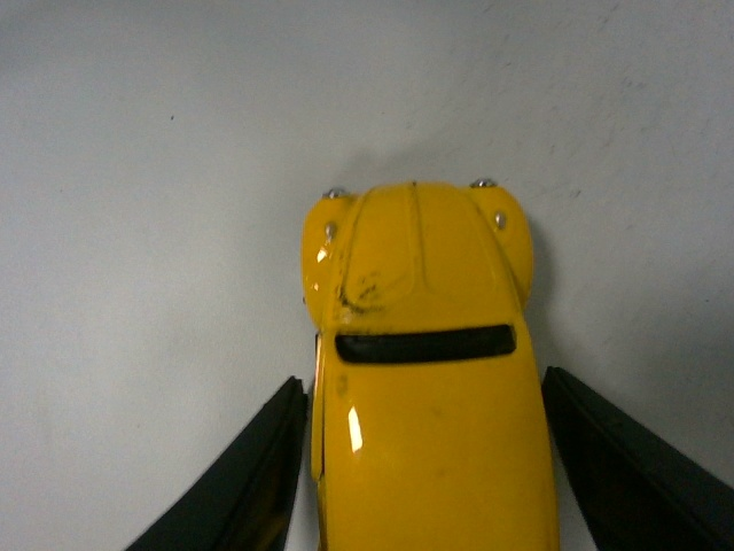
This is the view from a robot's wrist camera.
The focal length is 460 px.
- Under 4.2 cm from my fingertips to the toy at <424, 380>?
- Yes
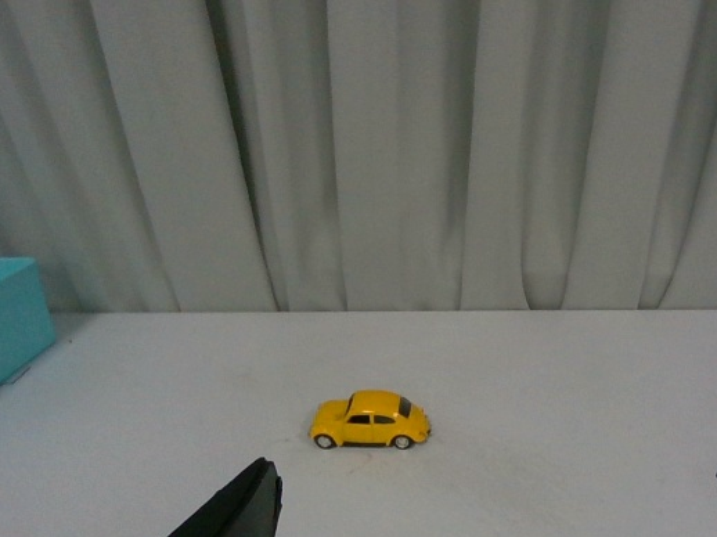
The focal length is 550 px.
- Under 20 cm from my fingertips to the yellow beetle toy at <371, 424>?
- No
